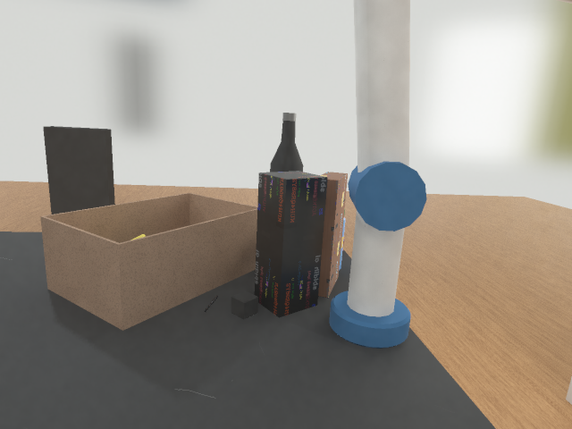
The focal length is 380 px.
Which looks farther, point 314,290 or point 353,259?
point 314,290

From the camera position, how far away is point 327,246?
0.611 metres

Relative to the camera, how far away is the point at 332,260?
62.1 centimetres

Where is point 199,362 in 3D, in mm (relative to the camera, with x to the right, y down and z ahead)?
(-102, 174, 446)

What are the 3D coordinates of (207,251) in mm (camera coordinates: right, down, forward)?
(-127, 60, 613)

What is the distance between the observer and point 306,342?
1.636 feet

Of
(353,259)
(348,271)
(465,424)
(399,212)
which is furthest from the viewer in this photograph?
(348,271)

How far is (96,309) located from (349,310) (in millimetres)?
352

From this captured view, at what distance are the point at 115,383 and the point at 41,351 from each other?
0.120 metres

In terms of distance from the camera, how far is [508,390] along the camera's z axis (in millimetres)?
1409

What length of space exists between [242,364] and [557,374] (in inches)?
64.06

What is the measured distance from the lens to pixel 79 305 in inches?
22.01

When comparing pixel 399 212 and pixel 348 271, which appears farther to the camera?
pixel 348 271

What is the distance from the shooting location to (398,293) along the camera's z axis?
2.182 m

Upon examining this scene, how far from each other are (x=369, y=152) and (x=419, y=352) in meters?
0.266

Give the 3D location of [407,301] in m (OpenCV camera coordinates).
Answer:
(0.667, 0.480, 2.086)

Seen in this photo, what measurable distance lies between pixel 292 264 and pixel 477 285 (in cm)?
219.6

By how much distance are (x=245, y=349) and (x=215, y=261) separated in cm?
19.3

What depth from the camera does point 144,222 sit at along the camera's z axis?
2.413 ft

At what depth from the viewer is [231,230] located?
0.655 m

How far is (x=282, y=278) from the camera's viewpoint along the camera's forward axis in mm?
544

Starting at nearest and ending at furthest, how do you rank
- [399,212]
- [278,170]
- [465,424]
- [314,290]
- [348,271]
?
[465,424] < [399,212] < [314,290] < [348,271] < [278,170]

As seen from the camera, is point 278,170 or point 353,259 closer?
point 353,259
